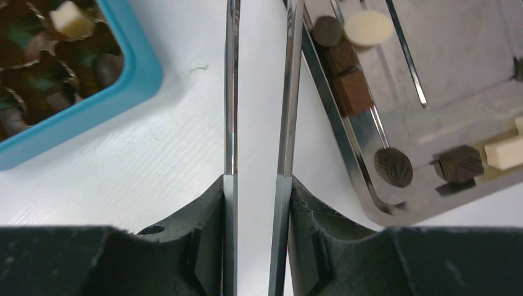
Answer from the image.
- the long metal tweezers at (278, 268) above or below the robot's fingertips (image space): below
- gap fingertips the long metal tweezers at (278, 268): 5 cm
